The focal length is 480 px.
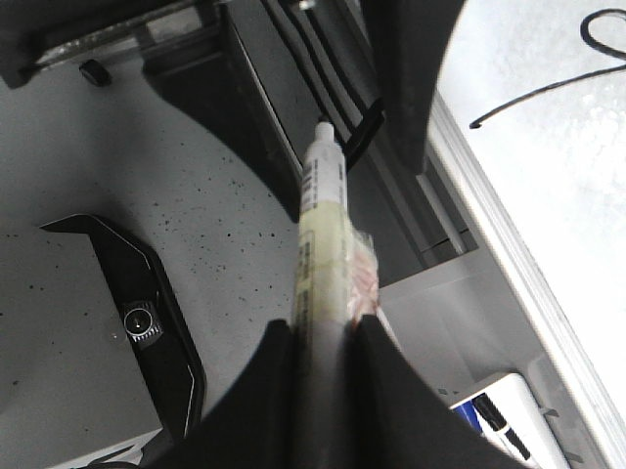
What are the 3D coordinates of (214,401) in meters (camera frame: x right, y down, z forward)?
(-0.215, 0.372, 1.011)

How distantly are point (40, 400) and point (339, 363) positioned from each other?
567mm

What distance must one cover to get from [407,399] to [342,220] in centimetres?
6.7

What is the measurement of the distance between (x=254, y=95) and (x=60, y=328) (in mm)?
632

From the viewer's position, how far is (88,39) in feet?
0.400

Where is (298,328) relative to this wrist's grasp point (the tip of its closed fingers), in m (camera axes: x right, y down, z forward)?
(-0.005, -0.008, -0.006)

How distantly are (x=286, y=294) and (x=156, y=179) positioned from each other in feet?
1.317

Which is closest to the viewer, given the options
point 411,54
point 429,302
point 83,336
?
point 411,54

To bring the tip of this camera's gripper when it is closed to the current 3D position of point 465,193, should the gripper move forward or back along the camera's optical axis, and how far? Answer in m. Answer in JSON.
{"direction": "forward", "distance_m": 0.188}

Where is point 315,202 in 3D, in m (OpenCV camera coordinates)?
(0.000, -0.006, 0.140)

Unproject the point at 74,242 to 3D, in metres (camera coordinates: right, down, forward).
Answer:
(-0.401, 0.031, 0.800)

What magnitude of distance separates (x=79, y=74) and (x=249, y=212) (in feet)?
1.721

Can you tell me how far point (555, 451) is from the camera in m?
0.411

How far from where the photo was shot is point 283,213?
1132 mm

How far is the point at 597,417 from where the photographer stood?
0.918ft

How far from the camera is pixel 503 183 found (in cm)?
29.5

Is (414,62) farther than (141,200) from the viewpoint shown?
No

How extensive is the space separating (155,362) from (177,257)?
0.268 m

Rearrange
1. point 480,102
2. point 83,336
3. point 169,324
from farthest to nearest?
point 169,324 → point 83,336 → point 480,102

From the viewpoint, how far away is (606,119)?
260mm

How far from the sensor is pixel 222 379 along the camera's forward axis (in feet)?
3.351

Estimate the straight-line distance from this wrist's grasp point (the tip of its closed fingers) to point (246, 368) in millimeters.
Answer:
32

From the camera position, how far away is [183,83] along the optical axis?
118mm

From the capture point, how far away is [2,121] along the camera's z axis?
108.6 centimetres

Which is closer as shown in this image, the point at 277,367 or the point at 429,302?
the point at 277,367

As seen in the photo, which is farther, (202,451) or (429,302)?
(429,302)

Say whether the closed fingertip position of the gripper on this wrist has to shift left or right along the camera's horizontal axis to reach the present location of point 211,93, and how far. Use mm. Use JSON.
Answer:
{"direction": "left", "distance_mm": 27}
